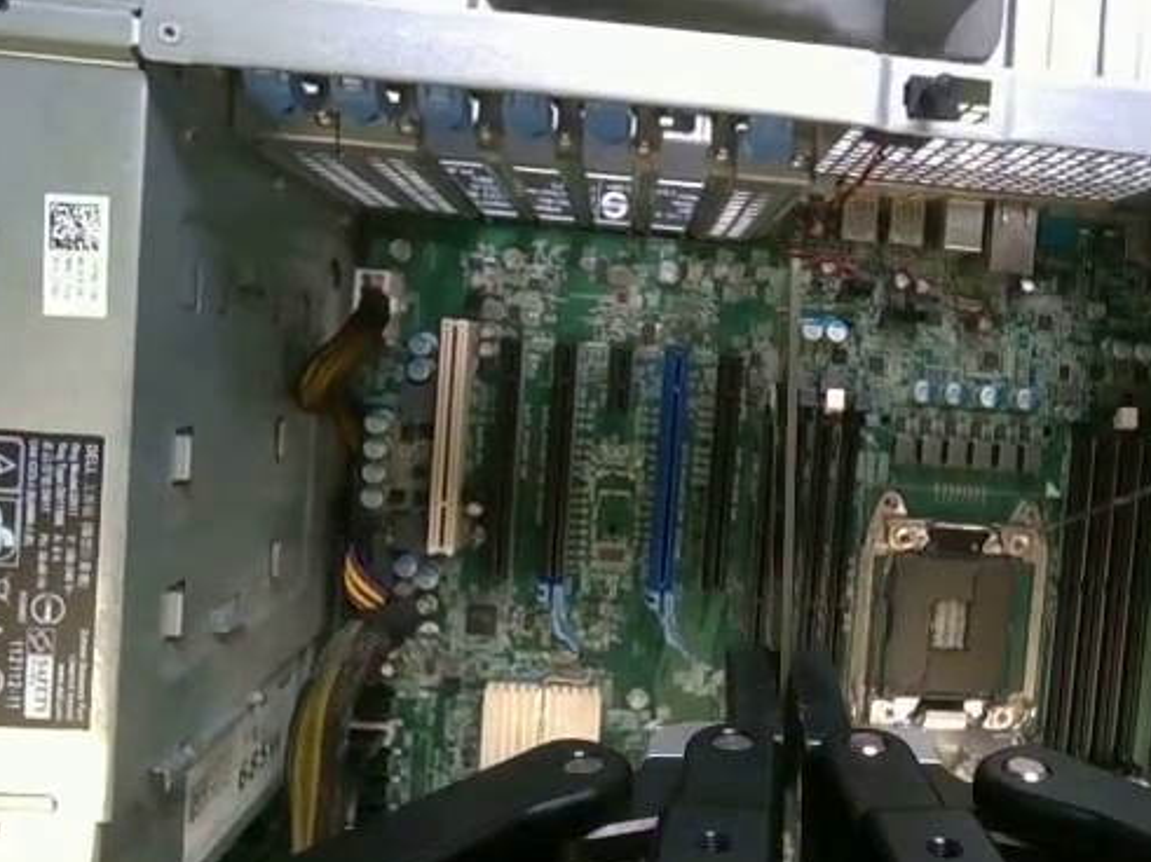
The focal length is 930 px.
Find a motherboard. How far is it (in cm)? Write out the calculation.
Pixel: (645, 455)
Edge pixels: (352, 513), (1068, 478)
Apparent size = sqrt((1068 - 352)^2 + (513 - 478)^2) = 717 px
Real size: about 28.0 cm
Distance from the camera = focal length * real size / apparent size = 930 * 28.0 / 717 = 36.3 cm
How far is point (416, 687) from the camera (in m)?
0.355
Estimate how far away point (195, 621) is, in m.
0.241
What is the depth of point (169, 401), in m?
0.218
